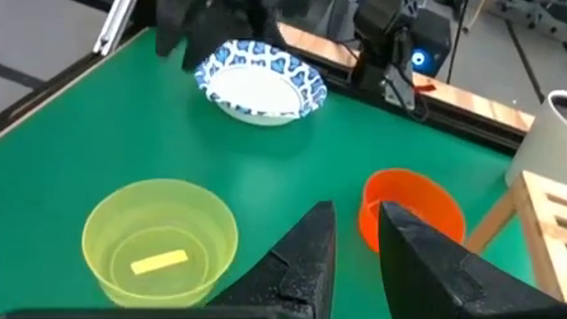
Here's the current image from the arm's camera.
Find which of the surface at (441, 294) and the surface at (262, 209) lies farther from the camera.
Of the two, the surface at (441, 294) and the surface at (262, 209), the farther is the surface at (262, 209).
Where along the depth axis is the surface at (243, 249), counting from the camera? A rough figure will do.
Seen from the camera, the surface at (243, 249) lies at a depth of 0.42 meters.
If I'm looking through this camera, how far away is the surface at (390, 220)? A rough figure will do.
Relative to the camera, the surface at (390, 220) sits at a depth of 0.09 meters.
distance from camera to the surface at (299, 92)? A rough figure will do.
The depth of the surface at (299, 92) is 0.64 meters.
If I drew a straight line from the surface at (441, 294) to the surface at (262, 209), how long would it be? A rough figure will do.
The real-world distance between the surface at (441, 294) and the surface at (262, 209) is approximately 0.41 meters.
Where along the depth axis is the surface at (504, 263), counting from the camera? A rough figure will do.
The surface at (504, 263) sits 0.49 meters from the camera.
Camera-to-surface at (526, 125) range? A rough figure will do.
In this image, the depth of the surface at (526, 125) is roughly 0.76 meters.
